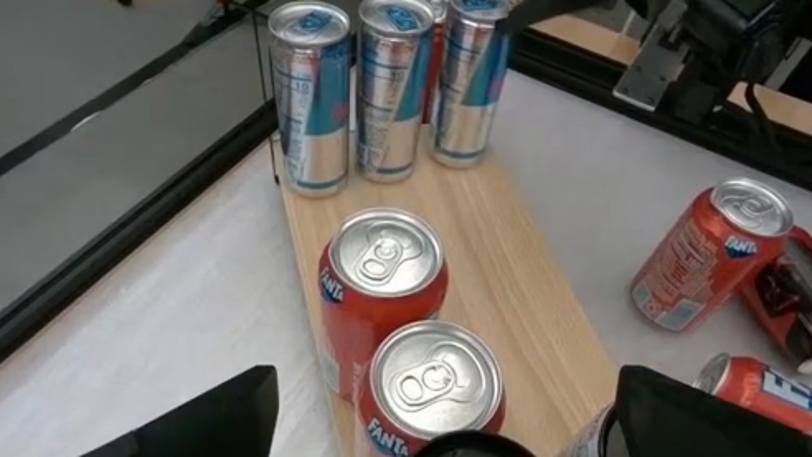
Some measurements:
How far left or right of the fingertips is the slim blue-and-silver can near <311, 48>? Answer: Left by 2.5 in.
Is the gripper currently to the right of the red can near <725, 240>, so that it must move left? Answer: No.
Forward distance along the gripper's axis, fingertips to the red can near <725, 240>? Answer: 10.0 in.
